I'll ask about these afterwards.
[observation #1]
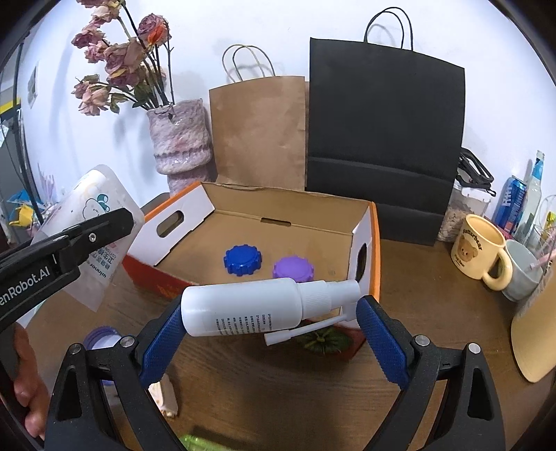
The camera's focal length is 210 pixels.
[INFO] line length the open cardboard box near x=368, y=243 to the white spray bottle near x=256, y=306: 7.6 in.
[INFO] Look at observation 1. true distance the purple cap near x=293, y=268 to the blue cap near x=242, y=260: 2.7 in.
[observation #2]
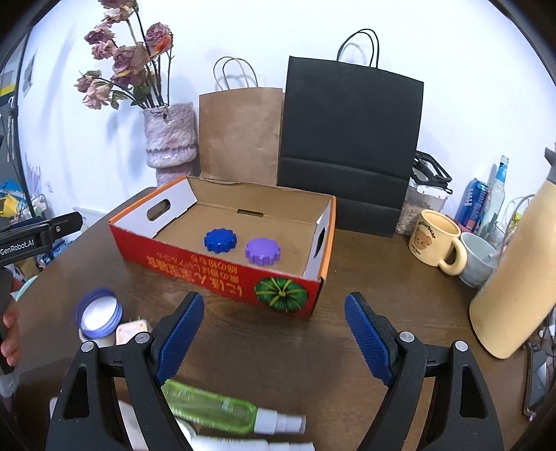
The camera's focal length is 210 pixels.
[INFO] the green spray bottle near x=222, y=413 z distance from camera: 4.7 in.
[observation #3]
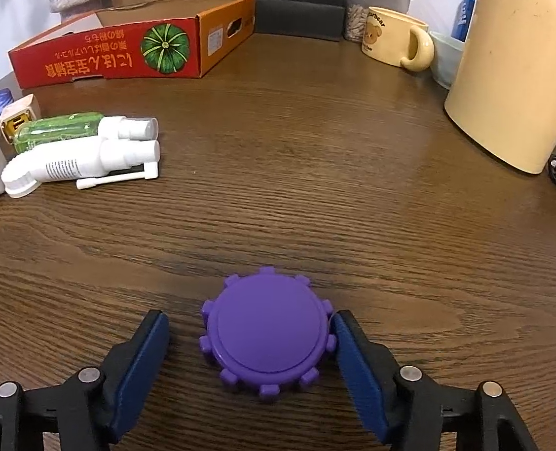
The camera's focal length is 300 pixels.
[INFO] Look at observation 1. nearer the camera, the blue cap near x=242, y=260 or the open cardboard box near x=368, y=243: The open cardboard box.
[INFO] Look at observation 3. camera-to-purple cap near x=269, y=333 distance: 4.1 in.
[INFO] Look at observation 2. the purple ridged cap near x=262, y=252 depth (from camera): 12.2 in.
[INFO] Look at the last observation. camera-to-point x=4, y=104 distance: 7.9 in.
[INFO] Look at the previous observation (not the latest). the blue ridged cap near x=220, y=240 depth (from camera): 12.9 in.
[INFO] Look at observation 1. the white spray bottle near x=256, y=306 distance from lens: 3.8 in.
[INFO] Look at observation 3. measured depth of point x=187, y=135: 8.3 in.
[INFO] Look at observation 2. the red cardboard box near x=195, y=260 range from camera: 9.0 in.
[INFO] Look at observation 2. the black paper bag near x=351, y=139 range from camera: 12.9 in.
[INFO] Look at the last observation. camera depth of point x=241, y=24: 13.7 in.
